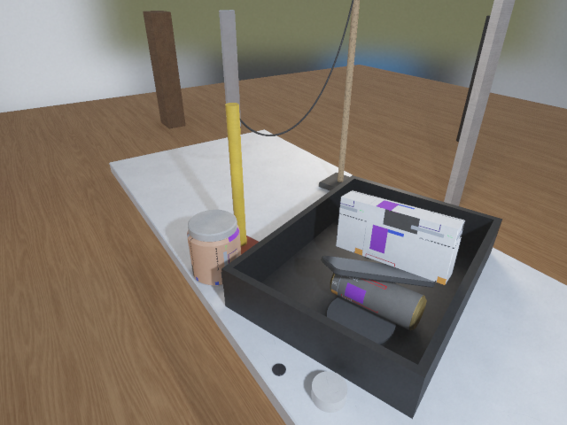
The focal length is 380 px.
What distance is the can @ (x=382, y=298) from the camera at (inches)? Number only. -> 21.3
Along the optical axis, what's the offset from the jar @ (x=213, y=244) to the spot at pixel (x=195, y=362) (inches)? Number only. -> 29.5
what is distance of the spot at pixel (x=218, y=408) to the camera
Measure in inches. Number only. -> 47.0
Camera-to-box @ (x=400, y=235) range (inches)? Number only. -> 22.3
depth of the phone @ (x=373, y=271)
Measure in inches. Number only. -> 21.4
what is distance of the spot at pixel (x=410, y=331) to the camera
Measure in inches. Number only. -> 21.7
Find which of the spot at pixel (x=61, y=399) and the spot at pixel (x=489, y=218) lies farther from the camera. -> spot at pixel (x=61, y=399)
